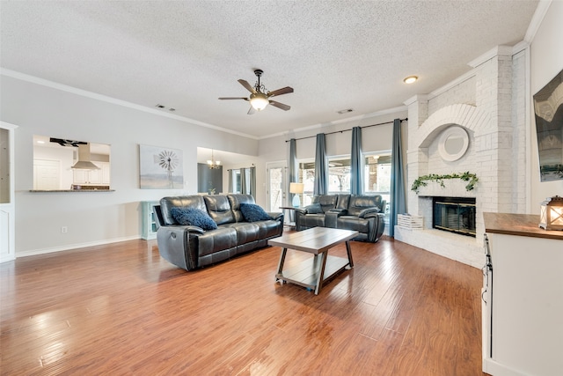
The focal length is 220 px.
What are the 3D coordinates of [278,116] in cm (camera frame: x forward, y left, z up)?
(573, 8, 186)

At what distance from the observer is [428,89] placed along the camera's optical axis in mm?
4168

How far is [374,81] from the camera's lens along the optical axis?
384cm

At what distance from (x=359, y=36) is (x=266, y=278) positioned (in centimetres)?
321

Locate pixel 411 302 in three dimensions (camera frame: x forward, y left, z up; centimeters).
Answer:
(221, -130, -115)

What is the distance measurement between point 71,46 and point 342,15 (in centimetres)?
343

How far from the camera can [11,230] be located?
3445 mm

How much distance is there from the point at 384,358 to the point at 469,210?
3.49 metres

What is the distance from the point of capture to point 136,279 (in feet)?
9.10

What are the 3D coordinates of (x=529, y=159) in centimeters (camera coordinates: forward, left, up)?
(282, -317, 36)

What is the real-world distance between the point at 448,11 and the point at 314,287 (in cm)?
325

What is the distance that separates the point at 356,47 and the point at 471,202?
3175 millimetres

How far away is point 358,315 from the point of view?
1.99m

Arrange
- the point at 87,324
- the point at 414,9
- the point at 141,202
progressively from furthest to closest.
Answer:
the point at 141,202 > the point at 414,9 > the point at 87,324

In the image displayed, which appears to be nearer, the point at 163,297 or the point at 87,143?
the point at 163,297

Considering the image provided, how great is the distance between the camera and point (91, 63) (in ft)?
10.7

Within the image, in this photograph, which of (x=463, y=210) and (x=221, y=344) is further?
(x=463, y=210)

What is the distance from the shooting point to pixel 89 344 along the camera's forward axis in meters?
1.62

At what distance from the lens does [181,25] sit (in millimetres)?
2508

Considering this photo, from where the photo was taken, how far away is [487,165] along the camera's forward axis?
3.17m

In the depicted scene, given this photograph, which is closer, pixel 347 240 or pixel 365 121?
pixel 347 240

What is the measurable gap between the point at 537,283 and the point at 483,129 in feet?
9.54

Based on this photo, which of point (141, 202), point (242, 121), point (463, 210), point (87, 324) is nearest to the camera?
point (87, 324)
